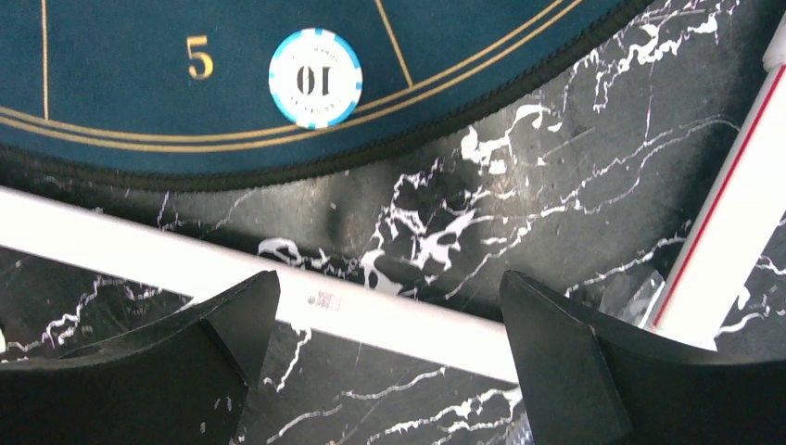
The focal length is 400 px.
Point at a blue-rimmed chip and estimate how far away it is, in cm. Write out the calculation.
Position in the image: (315, 79)
Endpoints: (315, 29), (315, 128)
Span in pixels = 128 - 29 = 99 px
Real span ≈ 4.1 cm
Distance from the camera = focal length × real span / span in pixels = 400 × 4.1 / 99 = 16.6 cm
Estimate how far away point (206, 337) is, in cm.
9.2
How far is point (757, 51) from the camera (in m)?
0.168
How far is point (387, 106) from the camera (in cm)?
17.6
